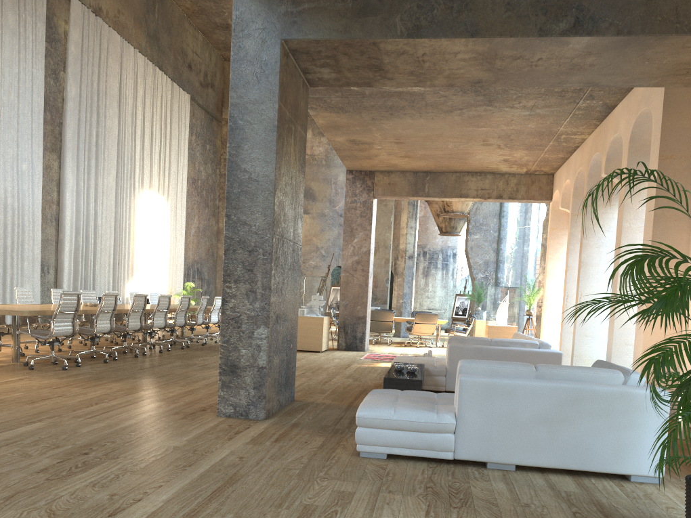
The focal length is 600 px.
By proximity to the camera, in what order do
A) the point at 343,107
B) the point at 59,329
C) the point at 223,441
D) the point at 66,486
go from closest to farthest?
the point at 66,486 → the point at 223,441 → the point at 59,329 → the point at 343,107

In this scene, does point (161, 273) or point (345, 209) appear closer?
point (345, 209)

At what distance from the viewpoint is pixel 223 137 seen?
28042 mm

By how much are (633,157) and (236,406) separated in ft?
18.7

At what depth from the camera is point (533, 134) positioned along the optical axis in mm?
9728

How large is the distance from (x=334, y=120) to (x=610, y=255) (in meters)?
4.78

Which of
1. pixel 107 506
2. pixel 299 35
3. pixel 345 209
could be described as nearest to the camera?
pixel 107 506

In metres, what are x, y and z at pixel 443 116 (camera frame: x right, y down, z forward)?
(1.44, -2.06, 9.10)

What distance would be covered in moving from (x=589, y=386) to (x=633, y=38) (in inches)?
112

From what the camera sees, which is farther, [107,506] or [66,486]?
[66,486]

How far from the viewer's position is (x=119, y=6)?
1929 cm

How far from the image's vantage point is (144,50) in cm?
2084

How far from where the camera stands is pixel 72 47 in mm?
16575

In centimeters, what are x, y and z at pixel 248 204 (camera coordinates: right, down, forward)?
(-84, -46, 527)

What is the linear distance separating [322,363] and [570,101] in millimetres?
5380

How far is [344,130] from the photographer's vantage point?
10.1 m

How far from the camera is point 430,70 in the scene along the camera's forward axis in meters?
5.82

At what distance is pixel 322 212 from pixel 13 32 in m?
14.6

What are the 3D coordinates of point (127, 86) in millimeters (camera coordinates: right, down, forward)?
(-6761, -5298, 19369)

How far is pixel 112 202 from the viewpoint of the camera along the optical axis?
1843 cm

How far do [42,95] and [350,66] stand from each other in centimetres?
1235

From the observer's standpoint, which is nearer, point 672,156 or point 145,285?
point 672,156

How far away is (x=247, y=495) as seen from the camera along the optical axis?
10.2ft
